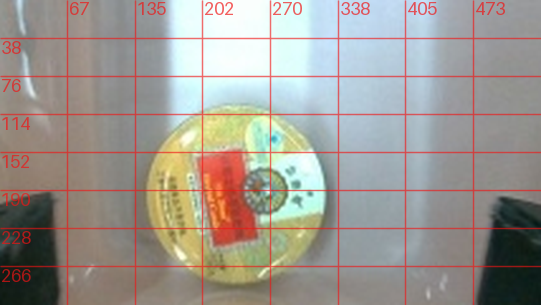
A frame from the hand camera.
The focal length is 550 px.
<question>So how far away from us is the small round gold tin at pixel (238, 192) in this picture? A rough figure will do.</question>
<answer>0.21 m</answer>
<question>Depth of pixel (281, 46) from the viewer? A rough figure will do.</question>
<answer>0.24 m</answer>
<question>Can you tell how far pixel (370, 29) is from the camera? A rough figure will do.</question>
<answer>0.24 m</answer>
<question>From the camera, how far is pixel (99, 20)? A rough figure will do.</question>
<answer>0.23 m</answer>
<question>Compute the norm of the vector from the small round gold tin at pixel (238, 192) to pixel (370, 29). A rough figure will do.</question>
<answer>0.09 m</answer>
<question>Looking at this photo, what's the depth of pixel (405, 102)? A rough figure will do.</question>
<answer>0.24 m</answer>
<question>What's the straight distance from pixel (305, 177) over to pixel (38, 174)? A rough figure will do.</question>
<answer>0.12 m</answer>
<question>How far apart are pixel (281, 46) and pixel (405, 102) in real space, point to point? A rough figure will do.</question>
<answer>0.06 m</answer>
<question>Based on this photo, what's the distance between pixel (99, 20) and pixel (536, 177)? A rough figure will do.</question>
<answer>0.20 m</answer>
